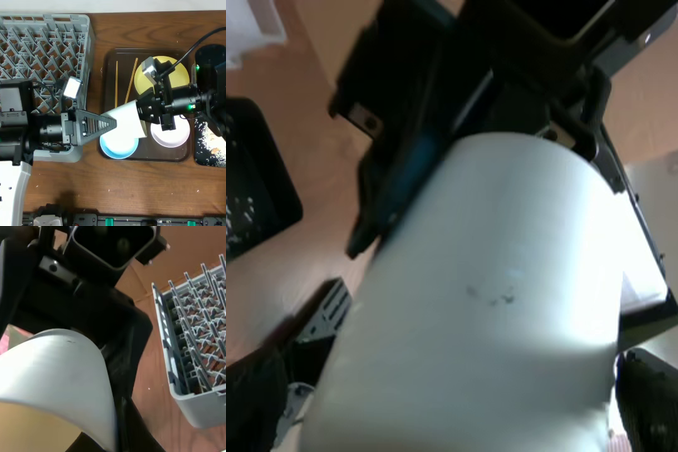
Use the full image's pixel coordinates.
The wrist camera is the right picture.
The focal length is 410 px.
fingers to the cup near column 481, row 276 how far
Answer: 28 millimetres.
